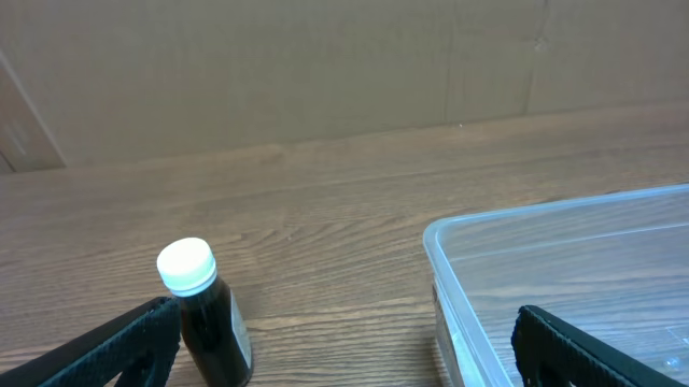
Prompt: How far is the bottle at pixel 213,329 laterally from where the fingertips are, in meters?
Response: 0.079 left

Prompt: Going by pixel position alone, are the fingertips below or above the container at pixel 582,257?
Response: Below

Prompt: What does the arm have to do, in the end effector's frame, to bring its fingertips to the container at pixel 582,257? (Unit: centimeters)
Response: 18.2 right, 8.8 down and 14.7 forward

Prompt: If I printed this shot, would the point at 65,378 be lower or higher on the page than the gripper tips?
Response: Lower

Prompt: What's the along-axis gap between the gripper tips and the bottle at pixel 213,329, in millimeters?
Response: 81

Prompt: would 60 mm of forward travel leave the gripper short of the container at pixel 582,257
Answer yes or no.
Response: Yes

